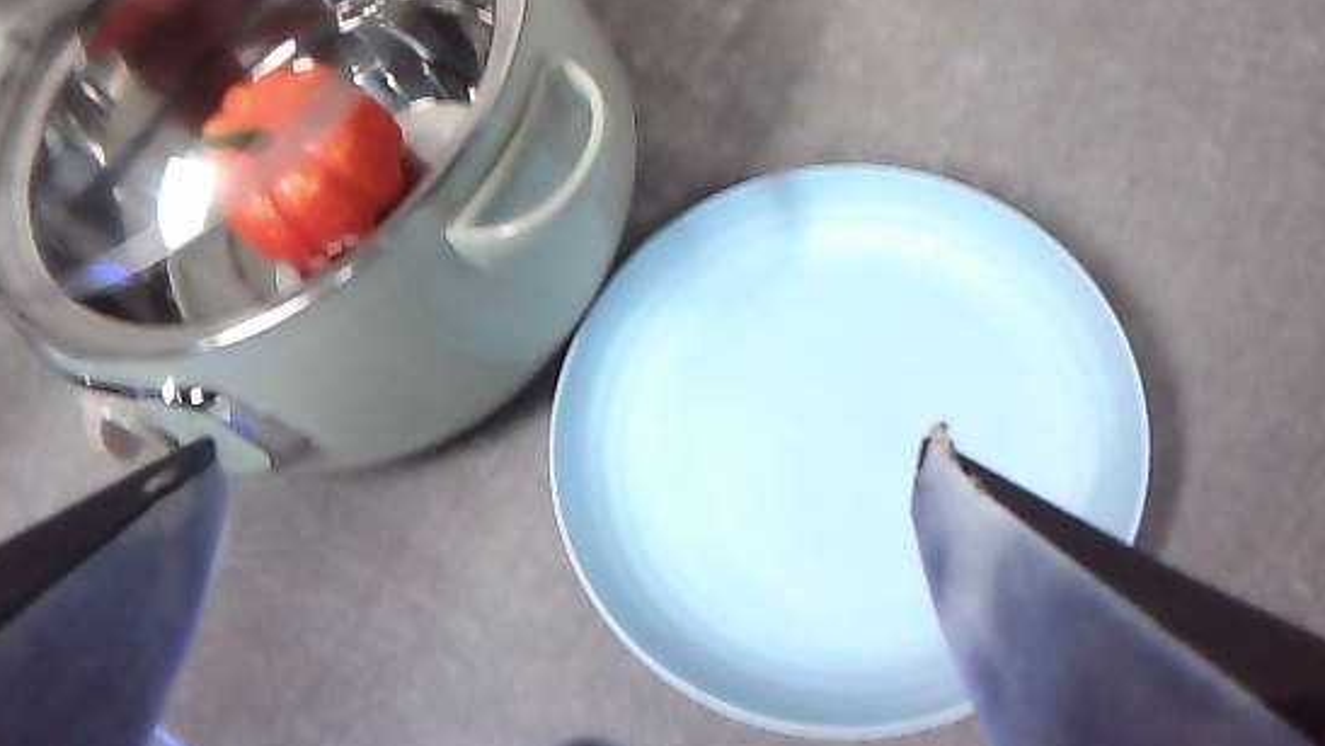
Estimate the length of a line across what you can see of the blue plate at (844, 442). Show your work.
True size: about 19.9 cm
Edges: (637, 656), (1040, 231)
Apparent size = sqrt((1040 - 637)^2 + (656 - 231)^2) = 586 px
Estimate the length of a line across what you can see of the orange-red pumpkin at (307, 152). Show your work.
True size: about 7.1 cm
Edges: (233, 227), (365, 95)
Apparent size = sqrt((365 - 233)^2 + (227 - 95)^2) = 187 px
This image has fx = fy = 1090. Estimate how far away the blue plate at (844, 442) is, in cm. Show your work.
Depth = focal length * true size / apparent size = 1090 * 19.9 / 586 = 37.0 cm
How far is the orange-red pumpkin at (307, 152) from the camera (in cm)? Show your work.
Depth = focal length * true size / apparent size = 1090 * 7.1 / 187 = 41.4 cm
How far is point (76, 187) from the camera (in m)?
0.443
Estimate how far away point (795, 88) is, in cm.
46.8
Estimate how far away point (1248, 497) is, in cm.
34.0
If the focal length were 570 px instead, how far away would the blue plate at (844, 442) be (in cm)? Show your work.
Depth = focal length * true size / apparent size = 570 * 19.9 / 586 = 19.4 cm
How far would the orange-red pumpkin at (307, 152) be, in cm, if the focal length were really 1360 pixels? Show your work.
Depth = focal length * true size / apparent size = 1360 * 7.1 / 187 = 51.6 cm
